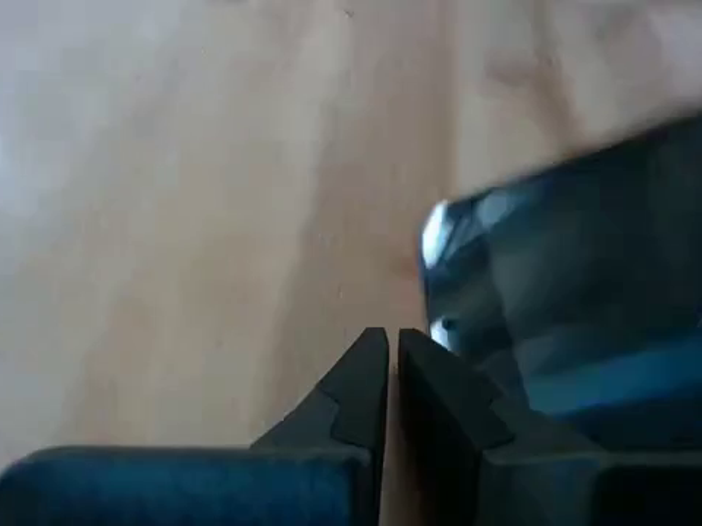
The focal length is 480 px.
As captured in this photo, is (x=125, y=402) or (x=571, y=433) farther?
(x=125, y=402)

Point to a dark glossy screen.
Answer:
[606, 278]

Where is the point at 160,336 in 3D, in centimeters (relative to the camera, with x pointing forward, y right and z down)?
(10.7, -4.4, 1.7)

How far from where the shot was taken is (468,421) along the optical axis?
0.064 m

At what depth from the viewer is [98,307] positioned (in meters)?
0.109

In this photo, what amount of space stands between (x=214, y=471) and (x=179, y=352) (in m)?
0.077

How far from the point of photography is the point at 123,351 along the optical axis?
10.5 cm

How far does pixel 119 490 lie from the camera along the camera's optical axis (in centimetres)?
3.5

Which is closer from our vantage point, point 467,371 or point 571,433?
point 571,433

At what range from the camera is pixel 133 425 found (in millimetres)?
97

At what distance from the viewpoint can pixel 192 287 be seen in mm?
113

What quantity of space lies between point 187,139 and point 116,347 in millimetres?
63

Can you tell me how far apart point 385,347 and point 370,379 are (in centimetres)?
1.7

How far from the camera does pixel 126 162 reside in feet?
0.424

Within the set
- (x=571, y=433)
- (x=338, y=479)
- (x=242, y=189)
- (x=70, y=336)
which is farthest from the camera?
(x=242, y=189)

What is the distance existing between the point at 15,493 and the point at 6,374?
0.079 metres

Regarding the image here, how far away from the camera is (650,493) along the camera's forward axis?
0.035 metres

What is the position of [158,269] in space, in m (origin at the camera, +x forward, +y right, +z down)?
(0.115, -0.047, 0.002)
